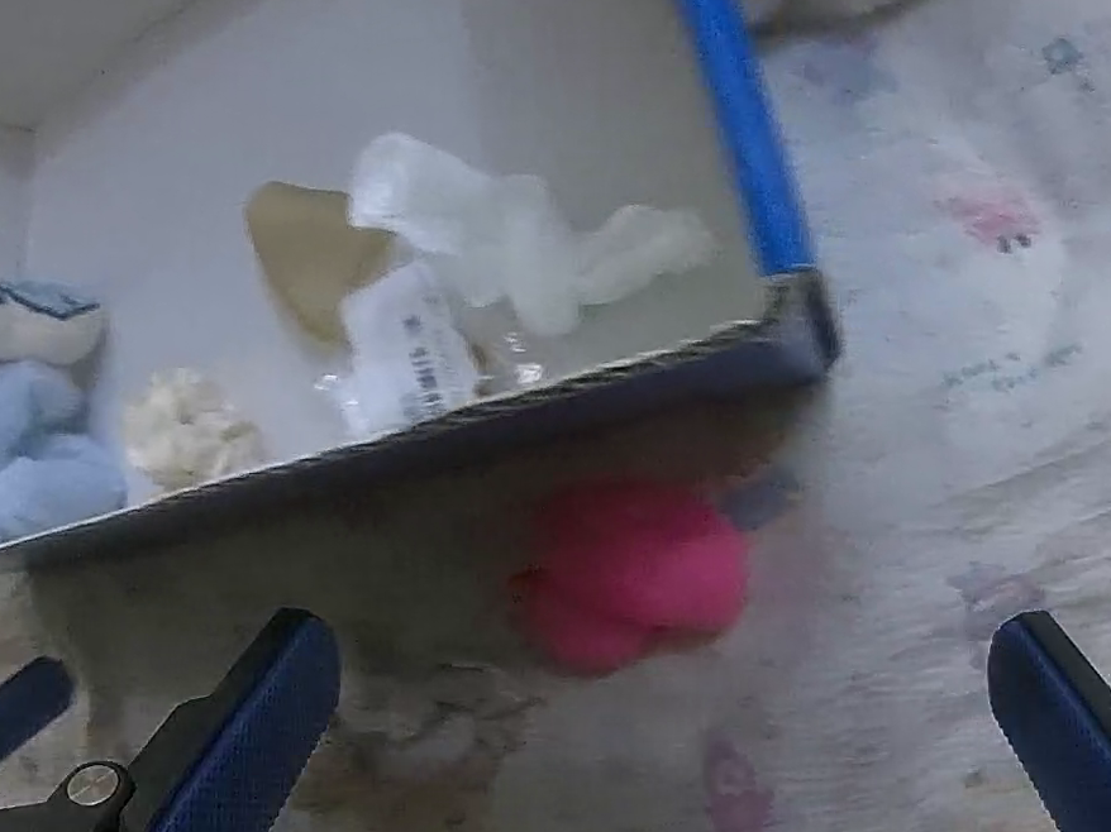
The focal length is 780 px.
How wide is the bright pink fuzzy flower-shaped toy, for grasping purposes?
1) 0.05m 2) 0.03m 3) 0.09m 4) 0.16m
1)

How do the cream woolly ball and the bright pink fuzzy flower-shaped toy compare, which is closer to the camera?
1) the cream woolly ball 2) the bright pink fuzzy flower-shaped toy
2)

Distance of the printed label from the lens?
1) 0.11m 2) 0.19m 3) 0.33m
2)

